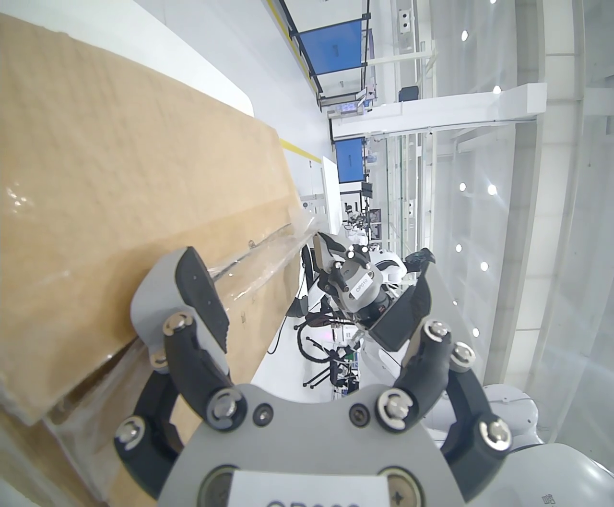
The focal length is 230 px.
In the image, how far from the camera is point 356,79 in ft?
16.015

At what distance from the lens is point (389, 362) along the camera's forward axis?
1.143ft

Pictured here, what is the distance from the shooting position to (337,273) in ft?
0.994

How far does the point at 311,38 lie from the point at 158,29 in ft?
13.766

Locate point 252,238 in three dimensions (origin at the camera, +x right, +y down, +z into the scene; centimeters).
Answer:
(-5.8, -1.4, 22.0)

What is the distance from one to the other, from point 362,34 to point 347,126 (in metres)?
2.993

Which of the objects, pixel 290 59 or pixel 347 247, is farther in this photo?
pixel 290 59

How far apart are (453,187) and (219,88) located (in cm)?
735.7

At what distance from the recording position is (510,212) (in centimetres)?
501.6

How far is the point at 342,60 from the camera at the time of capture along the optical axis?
4.010 metres

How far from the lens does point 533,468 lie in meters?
0.299

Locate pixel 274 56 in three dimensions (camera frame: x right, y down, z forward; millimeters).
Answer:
(-456, -2290, 2562)

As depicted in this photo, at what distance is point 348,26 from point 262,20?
1.595 meters

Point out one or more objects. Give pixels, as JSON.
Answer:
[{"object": "tape", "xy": [268, 259]}]

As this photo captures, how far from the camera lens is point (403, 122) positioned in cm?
581.9

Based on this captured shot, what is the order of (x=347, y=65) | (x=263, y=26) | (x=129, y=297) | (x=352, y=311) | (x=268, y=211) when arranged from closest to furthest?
(x=129, y=297)
(x=268, y=211)
(x=352, y=311)
(x=263, y=26)
(x=347, y=65)

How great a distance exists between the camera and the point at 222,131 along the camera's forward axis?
178mm

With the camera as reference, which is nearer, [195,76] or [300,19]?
[195,76]
